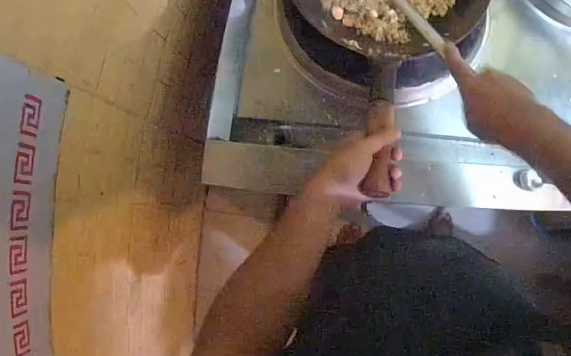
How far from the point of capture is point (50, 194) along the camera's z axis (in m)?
0.586

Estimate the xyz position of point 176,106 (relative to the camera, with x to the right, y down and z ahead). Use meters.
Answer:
(-0.295, -0.182, 1.021)

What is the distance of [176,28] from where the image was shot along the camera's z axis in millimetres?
924

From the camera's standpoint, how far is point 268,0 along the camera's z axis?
68.6 cm

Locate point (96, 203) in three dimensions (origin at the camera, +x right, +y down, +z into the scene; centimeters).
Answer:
(-38.3, 6.0, 72.9)

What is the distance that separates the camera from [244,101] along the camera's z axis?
689 mm

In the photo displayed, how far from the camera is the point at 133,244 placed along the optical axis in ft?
2.853

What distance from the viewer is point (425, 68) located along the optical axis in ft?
1.953

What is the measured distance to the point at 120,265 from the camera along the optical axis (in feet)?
2.689

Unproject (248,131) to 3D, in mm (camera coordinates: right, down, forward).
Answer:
(-65, -80, 692)

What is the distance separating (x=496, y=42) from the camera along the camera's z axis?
654 millimetres

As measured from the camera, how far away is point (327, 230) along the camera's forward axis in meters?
0.486
